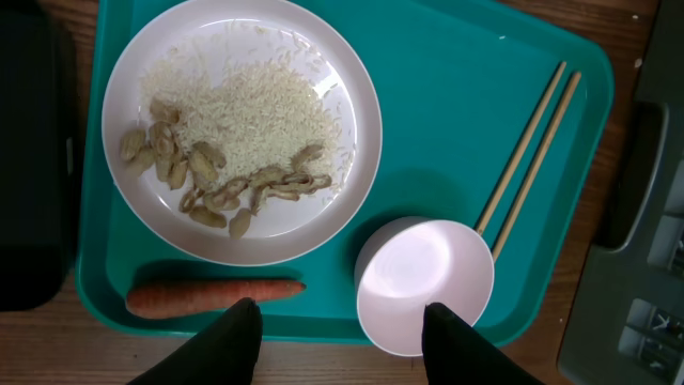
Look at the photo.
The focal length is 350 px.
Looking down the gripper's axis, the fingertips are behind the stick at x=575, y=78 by 25.9 cm.
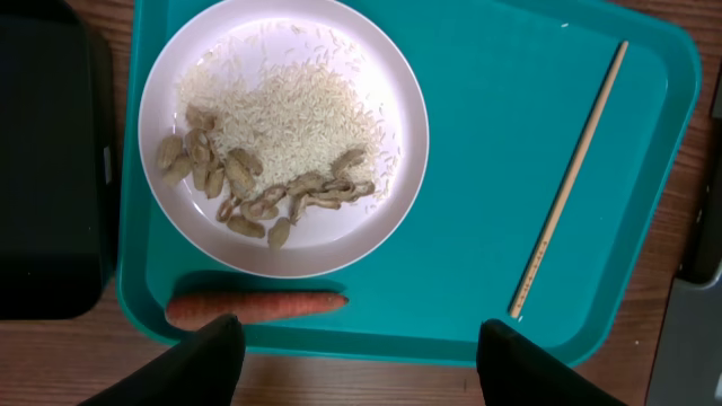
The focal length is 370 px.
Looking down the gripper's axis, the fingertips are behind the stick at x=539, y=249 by 19.6 cm.
